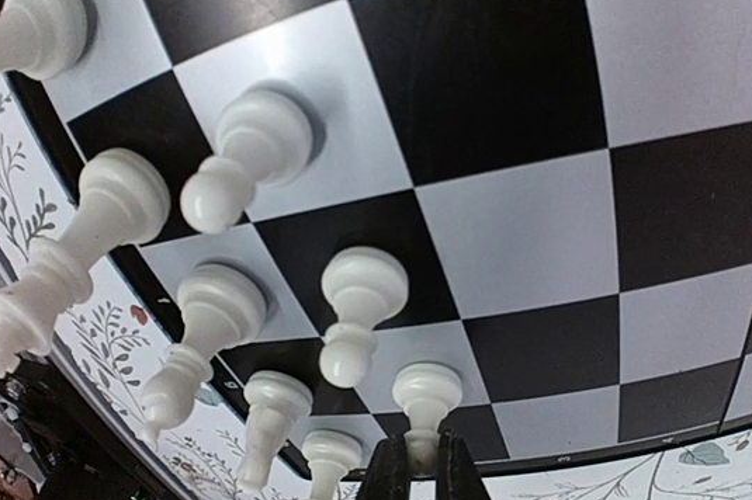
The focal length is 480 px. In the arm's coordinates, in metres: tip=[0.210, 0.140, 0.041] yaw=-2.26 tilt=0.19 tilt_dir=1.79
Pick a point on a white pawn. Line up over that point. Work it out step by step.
White pawn: pixel (264, 134)
Spot straight below the gripper: (429, 390)
Gap right in the picture ≈ -0.023 m
Gap up in the picture ≈ 0.068 m
Picture right, in the arm's axes = (cos(yaw), sin(yaw)) = (cos(-2.26), sin(-2.26)) = (-0.636, -0.772)
Picture up, in the arm's axes = (-sin(yaw), cos(yaw)) = (0.772, -0.636)
Move = gap right × picture right + gap up × picture up = -0.023 × (-0.636, -0.772) + 0.068 × (0.772, -0.636) = (0.067, -0.025) m
Goal = tip + move = (0.210, 0.140) + (0.067, -0.025) = (0.277, 0.115) m
Length of the move = √(0.067² + (-0.025)²) = 0.072 m
Lined up before the move (within 0.02 m)? 0.072 ≥ 0.02, so no
